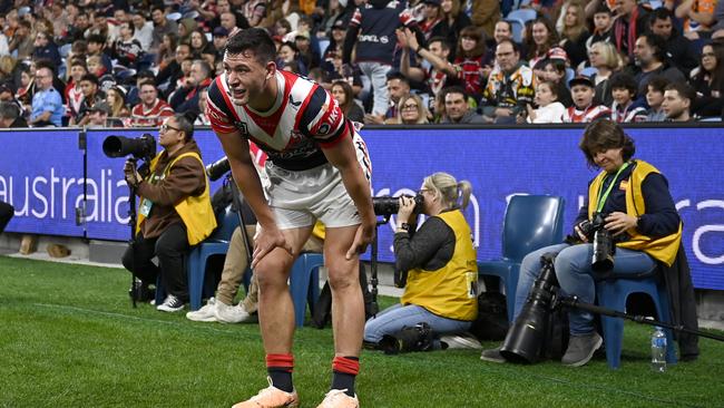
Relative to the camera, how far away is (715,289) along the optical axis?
8.76 metres

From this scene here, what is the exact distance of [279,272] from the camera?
5621 mm

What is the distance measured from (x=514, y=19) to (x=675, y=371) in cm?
829

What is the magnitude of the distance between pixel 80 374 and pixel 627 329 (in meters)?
4.15

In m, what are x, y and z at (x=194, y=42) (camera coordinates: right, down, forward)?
(-2.46, -2.36, 17.62)

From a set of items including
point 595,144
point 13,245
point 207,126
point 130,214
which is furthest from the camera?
point 13,245

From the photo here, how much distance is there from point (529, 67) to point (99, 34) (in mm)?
10726

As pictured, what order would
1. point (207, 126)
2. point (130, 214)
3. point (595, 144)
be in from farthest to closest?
1. point (207, 126)
2. point (130, 214)
3. point (595, 144)

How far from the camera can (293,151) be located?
5.51 metres

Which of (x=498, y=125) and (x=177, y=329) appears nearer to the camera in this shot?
(x=177, y=329)

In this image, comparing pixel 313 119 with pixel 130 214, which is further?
pixel 130 214

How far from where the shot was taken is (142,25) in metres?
20.6

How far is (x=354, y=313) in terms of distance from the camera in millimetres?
5609

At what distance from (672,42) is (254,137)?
24.7 feet

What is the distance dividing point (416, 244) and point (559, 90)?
4131 millimetres

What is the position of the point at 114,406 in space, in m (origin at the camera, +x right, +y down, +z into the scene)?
(-1.18, 0.96, 5.73)

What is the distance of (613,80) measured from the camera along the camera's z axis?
1083 cm

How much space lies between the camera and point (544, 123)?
9.79 m

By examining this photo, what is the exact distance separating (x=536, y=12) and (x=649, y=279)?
7.84 metres

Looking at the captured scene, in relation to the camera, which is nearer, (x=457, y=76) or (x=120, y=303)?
(x=120, y=303)

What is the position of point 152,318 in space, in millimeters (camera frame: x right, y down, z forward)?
(-1581, 859, 9055)

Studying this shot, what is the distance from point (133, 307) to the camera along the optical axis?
970cm

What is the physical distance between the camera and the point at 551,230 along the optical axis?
27.0 ft
